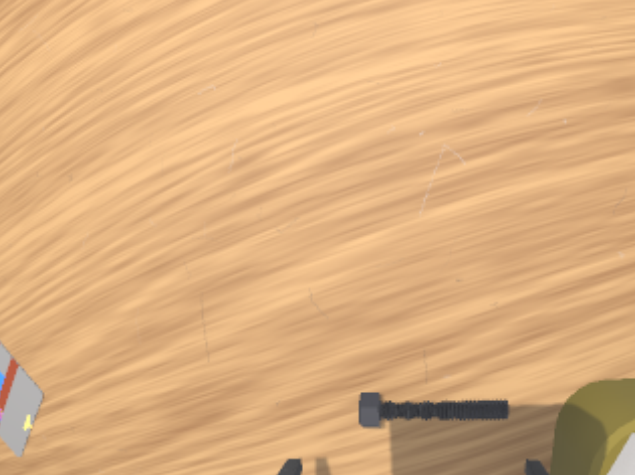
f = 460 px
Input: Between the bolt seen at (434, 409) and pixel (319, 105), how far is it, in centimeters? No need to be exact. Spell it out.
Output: Twelve centimetres
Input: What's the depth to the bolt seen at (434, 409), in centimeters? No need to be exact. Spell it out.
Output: Fifteen centimetres
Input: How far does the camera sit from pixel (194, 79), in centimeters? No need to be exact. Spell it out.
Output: Eighteen centimetres
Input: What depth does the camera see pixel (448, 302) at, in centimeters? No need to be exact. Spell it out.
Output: Sixteen centimetres
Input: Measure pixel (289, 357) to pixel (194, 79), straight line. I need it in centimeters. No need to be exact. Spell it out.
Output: Twelve centimetres
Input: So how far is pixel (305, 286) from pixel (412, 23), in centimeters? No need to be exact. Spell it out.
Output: Eleven centimetres
